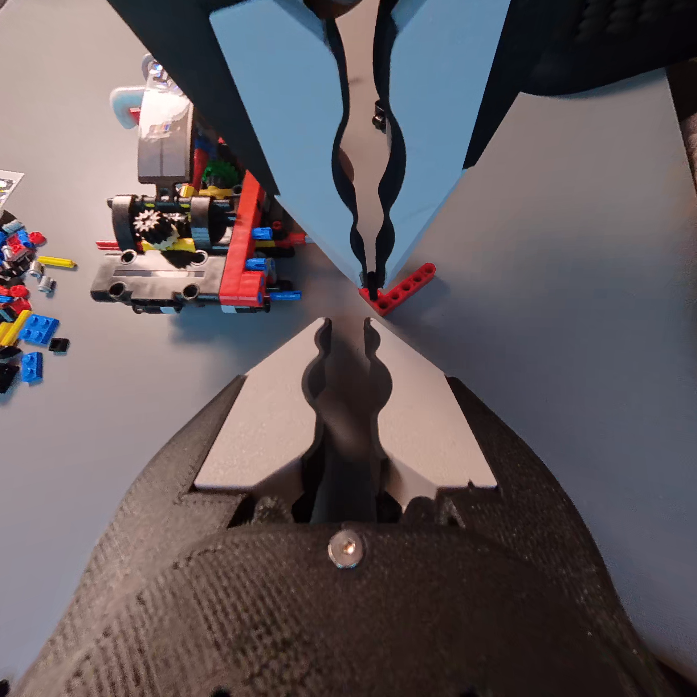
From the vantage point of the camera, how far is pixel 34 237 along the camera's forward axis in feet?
0.63

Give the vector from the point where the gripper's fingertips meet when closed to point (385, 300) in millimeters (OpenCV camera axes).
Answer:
(20, -11, 5)

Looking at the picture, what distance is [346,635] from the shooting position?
41 millimetres

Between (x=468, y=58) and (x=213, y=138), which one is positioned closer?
(x=468, y=58)

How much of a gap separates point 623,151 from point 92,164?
359mm

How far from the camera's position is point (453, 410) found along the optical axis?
83 mm

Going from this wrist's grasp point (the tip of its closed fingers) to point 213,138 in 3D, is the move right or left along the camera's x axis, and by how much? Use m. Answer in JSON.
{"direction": "left", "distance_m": 0.072}

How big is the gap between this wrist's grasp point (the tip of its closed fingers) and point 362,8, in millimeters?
288

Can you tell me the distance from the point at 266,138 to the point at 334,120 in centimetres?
1.9

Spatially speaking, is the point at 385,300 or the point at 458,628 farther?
the point at 385,300

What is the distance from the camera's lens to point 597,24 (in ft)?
0.61

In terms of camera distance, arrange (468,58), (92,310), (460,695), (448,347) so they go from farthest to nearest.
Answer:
(92,310) → (448,347) → (468,58) → (460,695)

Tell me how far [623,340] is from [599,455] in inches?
2.33

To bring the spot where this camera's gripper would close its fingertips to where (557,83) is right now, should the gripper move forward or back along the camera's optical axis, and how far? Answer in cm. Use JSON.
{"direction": "forward", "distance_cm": 4.0}

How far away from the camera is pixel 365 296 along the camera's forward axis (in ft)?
0.52

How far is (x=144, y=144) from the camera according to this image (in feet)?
0.41

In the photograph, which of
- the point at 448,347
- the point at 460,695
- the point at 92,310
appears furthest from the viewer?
the point at 92,310

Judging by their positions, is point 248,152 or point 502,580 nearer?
point 502,580

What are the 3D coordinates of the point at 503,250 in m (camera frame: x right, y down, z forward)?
(0.088, -0.056, 0.167)

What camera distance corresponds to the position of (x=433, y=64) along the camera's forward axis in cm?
6.9

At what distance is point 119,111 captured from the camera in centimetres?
14.3

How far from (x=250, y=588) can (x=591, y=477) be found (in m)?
0.15

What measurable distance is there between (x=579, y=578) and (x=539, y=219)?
0.18 meters

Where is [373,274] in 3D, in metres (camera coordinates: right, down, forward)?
(0.012, -0.035, 0.140)

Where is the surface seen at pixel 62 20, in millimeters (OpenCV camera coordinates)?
(-271, -311, 277)

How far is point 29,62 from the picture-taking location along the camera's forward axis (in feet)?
0.85

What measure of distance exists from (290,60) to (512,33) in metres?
0.05
